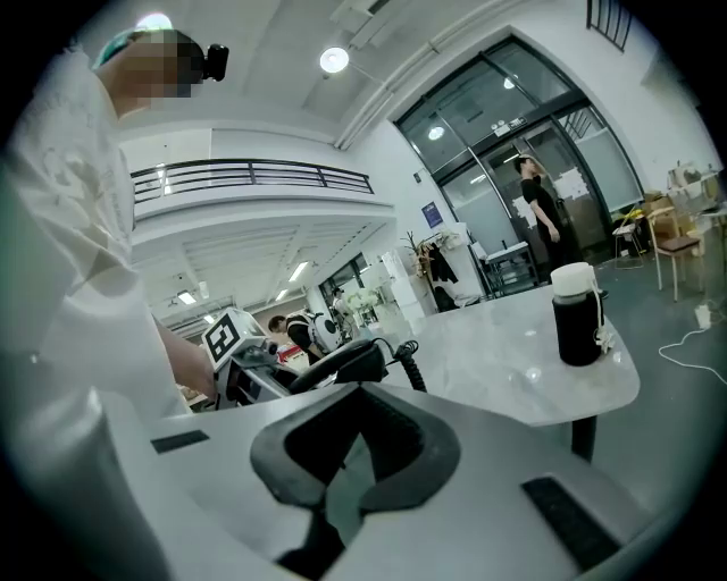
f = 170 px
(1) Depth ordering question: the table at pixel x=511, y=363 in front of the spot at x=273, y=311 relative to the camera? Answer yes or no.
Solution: yes
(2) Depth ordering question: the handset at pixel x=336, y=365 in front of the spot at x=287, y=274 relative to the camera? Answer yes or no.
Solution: yes
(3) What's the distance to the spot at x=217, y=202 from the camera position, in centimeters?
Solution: 142.0
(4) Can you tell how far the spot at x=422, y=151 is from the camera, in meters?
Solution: 2.782
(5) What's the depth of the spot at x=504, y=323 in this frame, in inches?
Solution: 16.6
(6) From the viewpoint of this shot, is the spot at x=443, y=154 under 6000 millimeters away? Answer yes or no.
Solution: yes
